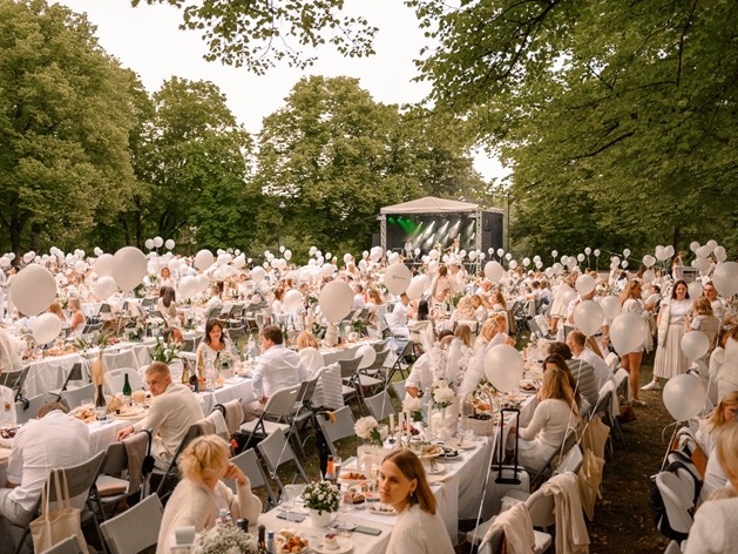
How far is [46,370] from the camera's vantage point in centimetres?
996

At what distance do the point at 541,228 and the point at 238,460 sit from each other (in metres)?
35.2

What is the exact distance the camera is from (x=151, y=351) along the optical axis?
1131 centimetres

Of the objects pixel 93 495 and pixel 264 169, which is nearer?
pixel 93 495

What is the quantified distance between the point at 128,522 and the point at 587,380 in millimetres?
5594

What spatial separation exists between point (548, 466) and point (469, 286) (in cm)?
1350

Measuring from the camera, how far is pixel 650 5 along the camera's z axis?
24.1ft

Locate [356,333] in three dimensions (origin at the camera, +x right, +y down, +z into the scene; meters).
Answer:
(-0.25, 1.09, 12.57)

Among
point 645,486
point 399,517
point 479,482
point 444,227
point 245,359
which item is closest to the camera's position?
point 399,517

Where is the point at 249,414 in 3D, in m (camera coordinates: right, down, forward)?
(-1.50, 1.73, 8.22)

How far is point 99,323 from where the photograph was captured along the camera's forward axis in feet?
51.2

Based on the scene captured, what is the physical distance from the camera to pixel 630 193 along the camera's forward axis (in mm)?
13443

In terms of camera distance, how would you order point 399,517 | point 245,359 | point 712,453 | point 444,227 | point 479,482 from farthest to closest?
point 444,227 > point 245,359 > point 479,482 > point 712,453 > point 399,517

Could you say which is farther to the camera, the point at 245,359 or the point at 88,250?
the point at 88,250

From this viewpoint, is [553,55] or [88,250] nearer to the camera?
[553,55]

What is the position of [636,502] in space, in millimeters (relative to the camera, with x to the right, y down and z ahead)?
(2786, 2356, 6984)

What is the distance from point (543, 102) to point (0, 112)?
2278 centimetres

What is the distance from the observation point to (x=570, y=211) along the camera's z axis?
3564cm

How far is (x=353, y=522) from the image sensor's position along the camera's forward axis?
14.4ft

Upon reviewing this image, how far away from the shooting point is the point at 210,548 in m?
2.94

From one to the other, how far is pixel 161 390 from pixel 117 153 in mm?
26285

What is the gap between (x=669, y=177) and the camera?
11675 millimetres

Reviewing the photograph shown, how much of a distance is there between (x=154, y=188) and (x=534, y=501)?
33.9m
